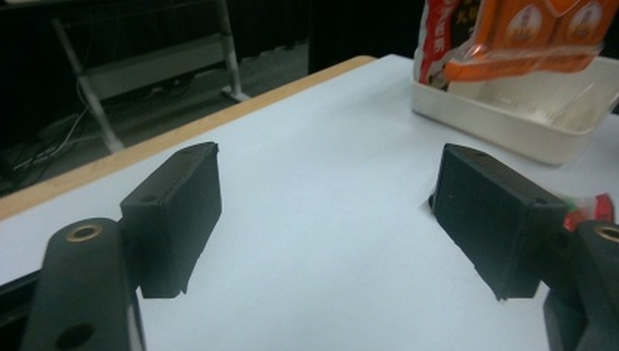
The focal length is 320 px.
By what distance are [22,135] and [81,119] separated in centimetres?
27.5

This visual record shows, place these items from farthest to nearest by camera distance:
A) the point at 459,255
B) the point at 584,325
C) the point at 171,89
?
the point at 171,89 → the point at 459,255 → the point at 584,325

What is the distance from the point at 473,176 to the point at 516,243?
0.071 feet

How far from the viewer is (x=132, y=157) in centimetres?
42.5

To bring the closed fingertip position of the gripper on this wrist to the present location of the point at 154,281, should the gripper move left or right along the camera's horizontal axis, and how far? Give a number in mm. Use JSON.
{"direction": "left", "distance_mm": 42}

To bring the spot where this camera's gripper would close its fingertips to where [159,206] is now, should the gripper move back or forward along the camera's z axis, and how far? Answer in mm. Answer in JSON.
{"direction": "back", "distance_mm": 38}

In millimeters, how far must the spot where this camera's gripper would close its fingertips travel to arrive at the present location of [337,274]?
189

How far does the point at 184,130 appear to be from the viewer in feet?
1.584

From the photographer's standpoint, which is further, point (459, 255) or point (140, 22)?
point (140, 22)

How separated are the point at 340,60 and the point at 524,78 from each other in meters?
1.202

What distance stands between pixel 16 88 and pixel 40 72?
0.129m

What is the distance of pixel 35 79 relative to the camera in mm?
1597

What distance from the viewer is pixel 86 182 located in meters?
0.385

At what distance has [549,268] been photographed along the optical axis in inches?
2.84

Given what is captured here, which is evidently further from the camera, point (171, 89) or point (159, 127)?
point (171, 89)

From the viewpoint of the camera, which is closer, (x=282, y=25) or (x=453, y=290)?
(x=453, y=290)

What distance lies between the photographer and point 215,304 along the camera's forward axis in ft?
0.832

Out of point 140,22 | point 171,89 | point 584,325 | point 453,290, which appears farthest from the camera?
point 171,89

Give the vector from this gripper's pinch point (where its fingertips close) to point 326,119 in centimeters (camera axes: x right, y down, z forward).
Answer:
(2.1, -8.1, 37.2)

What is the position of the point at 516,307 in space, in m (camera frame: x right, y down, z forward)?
(0.163, 0.104, 0.248)

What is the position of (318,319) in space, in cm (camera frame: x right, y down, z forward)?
(0.7, 11.0, 24.3)

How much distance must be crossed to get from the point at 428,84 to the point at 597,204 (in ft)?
0.783

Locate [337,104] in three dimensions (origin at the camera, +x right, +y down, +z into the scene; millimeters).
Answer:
(46, -116, 519)

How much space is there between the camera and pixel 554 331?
71 mm

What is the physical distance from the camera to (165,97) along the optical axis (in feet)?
6.650

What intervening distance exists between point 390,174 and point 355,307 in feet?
0.576

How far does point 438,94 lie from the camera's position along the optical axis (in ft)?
1.422
